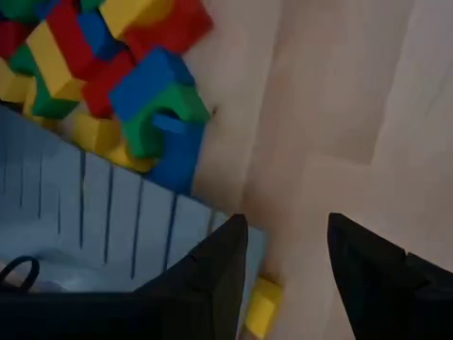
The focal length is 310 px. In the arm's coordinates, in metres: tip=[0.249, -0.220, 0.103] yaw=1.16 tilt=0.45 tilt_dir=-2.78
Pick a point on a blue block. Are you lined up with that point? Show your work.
Blue block: at (161, 70)
Spot straight below the gripper: (325, 195)
Gap right in the image: about -0.116 m
Gap up in the image: about 0.090 m
Image right, in the arm's axes = (cos(yaw), sin(yaw)) = (cos(1.16), sin(1.16)) = (0.399, 0.917)
Image up, in the arm's axes = (-sin(yaw), cos(yaw)) = (-0.917, 0.399)
Move = gap right * image right + gap up * image up = -0.116 * (0.399, 0.917) + 0.090 * (-0.917, 0.399) = (-0.129, -0.070) m
New position = tip + move = (0.249, -0.220) + (-0.129, -0.070) = (0.120, -0.290) m
Length of the move = sqrt((-0.129)^2 + (-0.070)^2) = 0.147 m
Lined up (within 0.02 m)? 0.147 >= 0.02, so no
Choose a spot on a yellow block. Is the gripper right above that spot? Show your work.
Yellow block: at (63, 85)
Spot straight below the gripper: (325, 195)
Gap right in the image: about -0.214 m
Gap up in the image: about 0.089 m
Image right, in the arm's axes = (cos(yaw), sin(yaw)) = (cos(1.16), sin(1.16)) = (0.399, 0.917)
Image up, in the arm's axes = (-sin(yaw), cos(yaw)) = (-0.917, 0.399)
Move = gap right * image right + gap up * image up = -0.214 * (0.399, 0.917) + 0.089 * (-0.917, 0.399) = (-0.167, -0.161) m
New position = tip + move = (0.249, -0.220) + (-0.167, -0.161) = (0.082, -0.381) m
Length of the move = sqrt((-0.167)^2 + (-0.161)^2) = 0.232 m
Lined up (within 0.02 m)? 0.232 >= 0.02, so no
